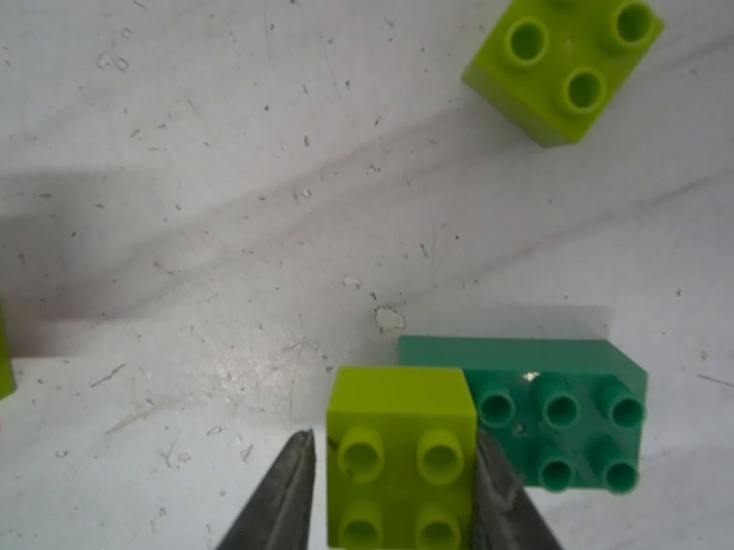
**Question:** Report the horizontal and vertical correction that brings the gripper in line with the dark green brick @ (x=559, y=412). In centimetres, please.
**Answer:** 4.1 to the right / 0.7 up

**Question:** camera to the dark green brick @ (x=559, y=412) distance pls
In centimetres, please.
**Answer:** 9.7

**Question:** Along the approach axis only, how far from the fingertips to the loose lime brick @ (x=563, y=40)? In centimetres, please.
**Answer:** 3.5

**Question:** Please report the distance between the fingertips and the lime square brick @ (x=399, y=460). In centimetres, please.
**Answer:** 1.7

